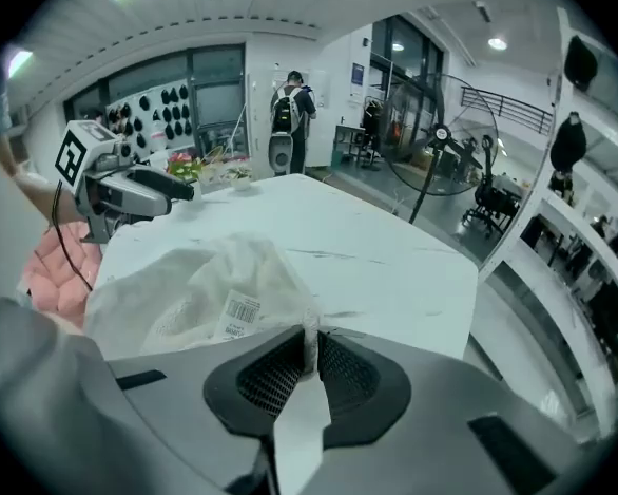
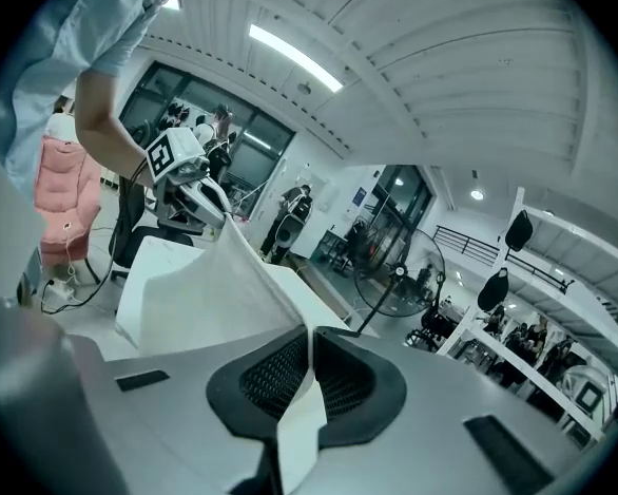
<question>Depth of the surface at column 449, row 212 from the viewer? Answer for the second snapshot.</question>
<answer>Depth: 5.589 meters.</answer>
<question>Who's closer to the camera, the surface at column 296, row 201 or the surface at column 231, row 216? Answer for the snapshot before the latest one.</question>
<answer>I'd say the surface at column 231, row 216.</answer>
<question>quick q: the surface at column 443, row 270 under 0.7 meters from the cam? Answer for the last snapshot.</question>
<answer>No.</answer>
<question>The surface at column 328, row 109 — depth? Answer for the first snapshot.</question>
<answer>Somewhere near 2.312 meters.</answer>
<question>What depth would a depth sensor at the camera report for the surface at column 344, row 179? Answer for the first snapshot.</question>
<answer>I'd estimate 2.464 meters.</answer>
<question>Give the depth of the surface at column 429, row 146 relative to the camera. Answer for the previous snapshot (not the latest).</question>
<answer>It's roughly 0.773 meters from the lens.</answer>
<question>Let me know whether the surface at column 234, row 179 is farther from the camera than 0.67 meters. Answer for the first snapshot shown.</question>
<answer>No.</answer>
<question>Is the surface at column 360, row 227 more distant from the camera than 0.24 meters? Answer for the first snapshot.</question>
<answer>Yes.</answer>
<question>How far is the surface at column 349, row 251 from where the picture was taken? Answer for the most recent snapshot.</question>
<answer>Looks like 4.333 meters.</answer>
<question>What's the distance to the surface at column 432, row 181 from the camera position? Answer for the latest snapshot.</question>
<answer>About 4.845 meters from the camera.</answer>
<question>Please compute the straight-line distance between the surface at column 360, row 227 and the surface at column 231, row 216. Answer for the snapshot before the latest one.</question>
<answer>I'd say 0.303 meters.</answer>
